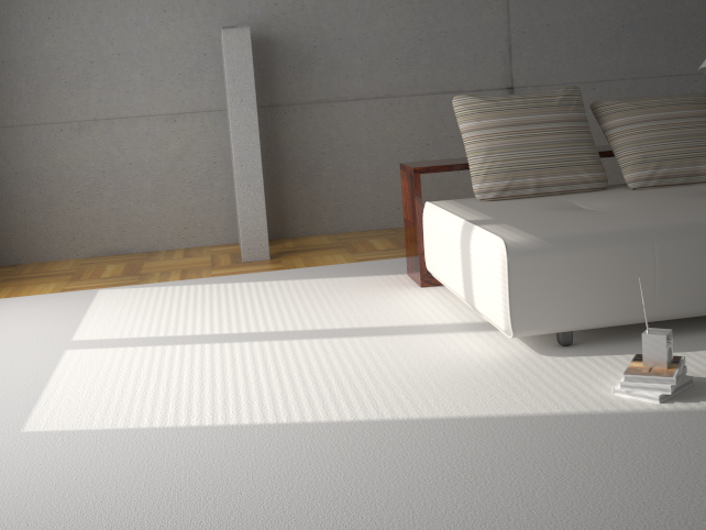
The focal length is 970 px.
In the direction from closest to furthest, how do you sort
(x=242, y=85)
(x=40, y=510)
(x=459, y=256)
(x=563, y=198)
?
(x=40, y=510) < (x=459, y=256) < (x=563, y=198) < (x=242, y=85)

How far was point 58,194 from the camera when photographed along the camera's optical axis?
771cm

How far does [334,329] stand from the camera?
498cm

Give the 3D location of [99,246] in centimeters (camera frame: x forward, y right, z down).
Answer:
(782, -203, -15)

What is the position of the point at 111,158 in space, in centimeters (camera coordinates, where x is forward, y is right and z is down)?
(772, -192, -85)

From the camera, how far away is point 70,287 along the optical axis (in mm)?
6627

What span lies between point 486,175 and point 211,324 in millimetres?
1727

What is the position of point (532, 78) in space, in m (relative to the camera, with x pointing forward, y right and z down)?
(8.11, 1.52, -1.57)

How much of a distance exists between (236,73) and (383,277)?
1.88 m

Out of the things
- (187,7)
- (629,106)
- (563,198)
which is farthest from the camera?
(187,7)

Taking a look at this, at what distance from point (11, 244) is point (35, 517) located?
16.8ft

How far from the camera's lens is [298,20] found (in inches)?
305

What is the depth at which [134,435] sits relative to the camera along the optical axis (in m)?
3.66

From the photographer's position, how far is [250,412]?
3810mm

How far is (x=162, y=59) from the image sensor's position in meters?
7.64

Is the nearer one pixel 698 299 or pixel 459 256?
pixel 698 299

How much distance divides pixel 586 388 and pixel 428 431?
0.72 metres

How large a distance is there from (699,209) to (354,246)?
3.23 metres

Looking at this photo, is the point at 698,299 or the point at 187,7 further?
the point at 187,7

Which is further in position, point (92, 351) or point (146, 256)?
point (146, 256)

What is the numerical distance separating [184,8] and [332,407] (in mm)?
4762

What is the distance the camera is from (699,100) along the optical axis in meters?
5.76

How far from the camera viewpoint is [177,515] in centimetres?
295
